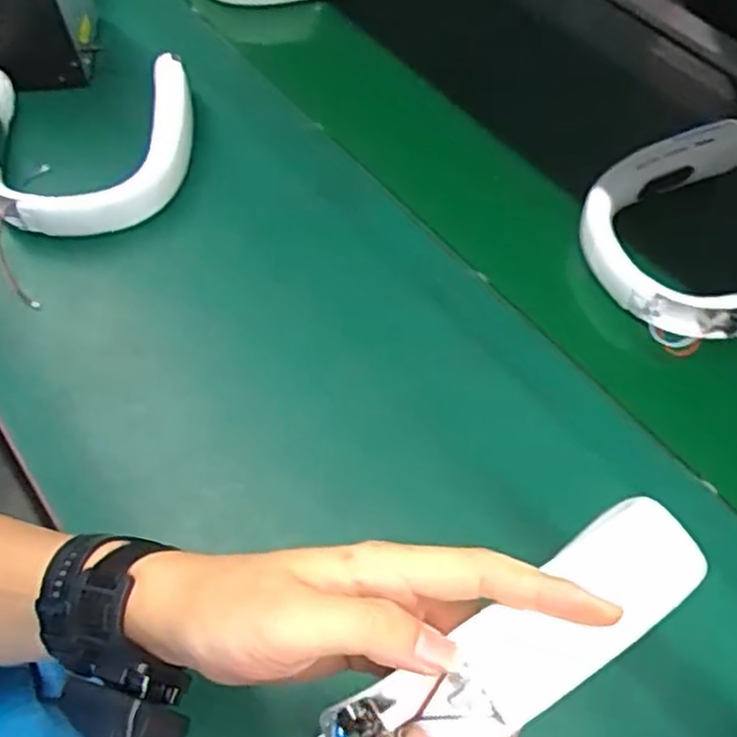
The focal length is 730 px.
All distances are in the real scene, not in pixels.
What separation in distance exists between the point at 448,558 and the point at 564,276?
1.518 feet

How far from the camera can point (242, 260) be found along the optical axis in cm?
68.5

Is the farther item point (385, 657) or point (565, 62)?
point (565, 62)

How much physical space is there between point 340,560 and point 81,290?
0.47 metres

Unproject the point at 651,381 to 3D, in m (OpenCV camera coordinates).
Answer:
(0.250, 0.012, 0.647)

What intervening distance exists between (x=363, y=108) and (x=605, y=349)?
0.38 m

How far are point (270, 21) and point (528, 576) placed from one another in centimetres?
78.3

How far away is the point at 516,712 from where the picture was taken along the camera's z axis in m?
0.28

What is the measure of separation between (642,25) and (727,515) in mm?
621

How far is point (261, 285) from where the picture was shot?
677 mm

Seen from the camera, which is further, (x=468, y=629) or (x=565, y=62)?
(x=565, y=62)

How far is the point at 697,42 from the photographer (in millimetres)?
827

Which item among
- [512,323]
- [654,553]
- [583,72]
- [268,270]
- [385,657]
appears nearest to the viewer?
[385,657]

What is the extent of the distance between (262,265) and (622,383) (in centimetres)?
34.7

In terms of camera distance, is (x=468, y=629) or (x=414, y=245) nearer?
(x=468, y=629)

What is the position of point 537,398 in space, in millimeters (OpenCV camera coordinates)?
(137, 25, 592)

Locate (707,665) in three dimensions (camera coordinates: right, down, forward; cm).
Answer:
(23.2, 20.4, 50.1)

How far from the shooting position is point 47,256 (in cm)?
67.4

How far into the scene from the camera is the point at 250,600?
0.29m

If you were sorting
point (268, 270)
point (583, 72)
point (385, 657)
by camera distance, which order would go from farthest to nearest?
1. point (583, 72)
2. point (268, 270)
3. point (385, 657)

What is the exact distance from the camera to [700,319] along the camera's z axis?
0.60m

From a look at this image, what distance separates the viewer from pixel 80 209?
618 mm

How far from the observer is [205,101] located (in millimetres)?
755
